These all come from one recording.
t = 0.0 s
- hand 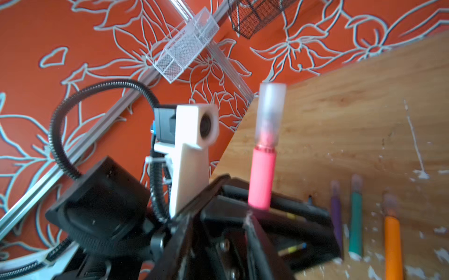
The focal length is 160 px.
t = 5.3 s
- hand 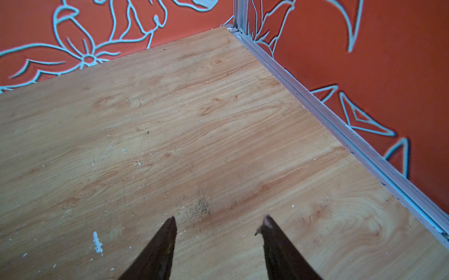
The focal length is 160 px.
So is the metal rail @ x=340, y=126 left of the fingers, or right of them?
right
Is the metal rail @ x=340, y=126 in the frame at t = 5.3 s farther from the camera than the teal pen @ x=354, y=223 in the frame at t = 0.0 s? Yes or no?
yes
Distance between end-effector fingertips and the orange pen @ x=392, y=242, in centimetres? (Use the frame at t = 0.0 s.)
approx. 28.7 cm
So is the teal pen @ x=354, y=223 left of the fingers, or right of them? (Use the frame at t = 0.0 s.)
right
